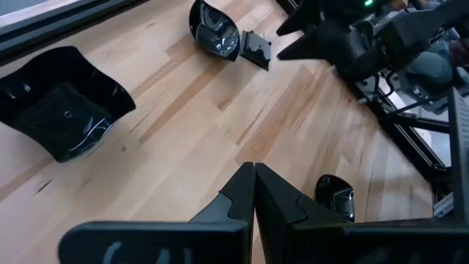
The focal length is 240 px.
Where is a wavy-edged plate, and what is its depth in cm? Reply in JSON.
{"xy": [62, 103], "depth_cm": 23.3}
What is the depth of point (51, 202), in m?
0.205
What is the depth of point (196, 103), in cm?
31.8
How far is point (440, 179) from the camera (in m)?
0.611
